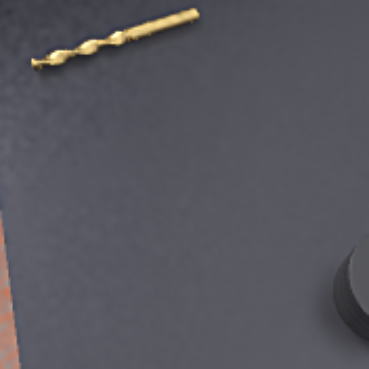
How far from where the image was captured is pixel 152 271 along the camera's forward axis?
25.3 centimetres

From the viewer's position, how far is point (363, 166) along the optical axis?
0.280 m

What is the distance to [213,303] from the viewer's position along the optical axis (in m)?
0.249

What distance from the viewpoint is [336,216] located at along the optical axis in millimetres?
269

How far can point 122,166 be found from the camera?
0.271 meters

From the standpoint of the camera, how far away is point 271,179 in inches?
10.78

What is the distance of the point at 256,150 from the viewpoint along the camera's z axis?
27.9 centimetres
